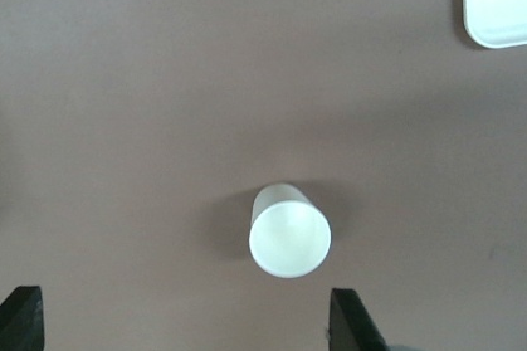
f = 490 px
1. Estimate the left/right move needed to align the gripper with the cup @ [289, 237]. Use inches. Number only. Use signs: + is right.
3.1
2. How deep is the cup @ [289, 237] relative to the fingertips, in the gripper's pointing direction? Use inches. Number only.
11.5
